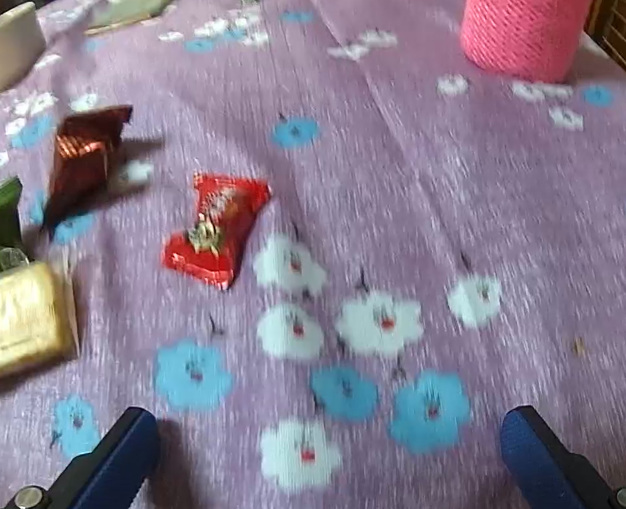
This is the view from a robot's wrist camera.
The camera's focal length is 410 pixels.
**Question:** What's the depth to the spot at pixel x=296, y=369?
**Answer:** About 11.5 centimeters

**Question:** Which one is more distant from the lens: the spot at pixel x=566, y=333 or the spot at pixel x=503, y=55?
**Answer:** The spot at pixel x=503, y=55

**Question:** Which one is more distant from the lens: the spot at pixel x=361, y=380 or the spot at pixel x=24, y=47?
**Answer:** The spot at pixel x=24, y=47

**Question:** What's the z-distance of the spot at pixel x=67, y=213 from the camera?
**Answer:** About 16.3 centimeters

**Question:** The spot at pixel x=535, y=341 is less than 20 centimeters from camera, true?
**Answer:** Yes

